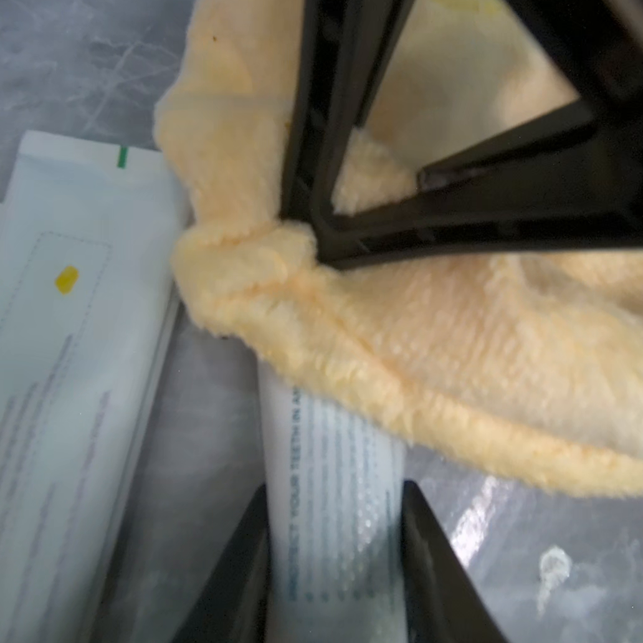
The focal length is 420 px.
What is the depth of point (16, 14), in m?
0.117
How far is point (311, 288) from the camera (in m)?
0.081
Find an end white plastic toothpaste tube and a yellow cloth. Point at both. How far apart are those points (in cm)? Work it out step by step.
End white plastic toothpaste tube: pixel (334, 463), depth ~ 7.9 cm
Yellow cloth: pixel (579, 372), depth ~ 7.3 cm
Offset in the image plane ~ 4.6 cm
Depth offset = 7.9 - 7.3 = 0.6 cm
Distance = sqrt(offset in the image plane**2 + depth offset**2) = sqrt(4.6**2 + 0.6**2) = 4.6 cm
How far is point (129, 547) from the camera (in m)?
0.089
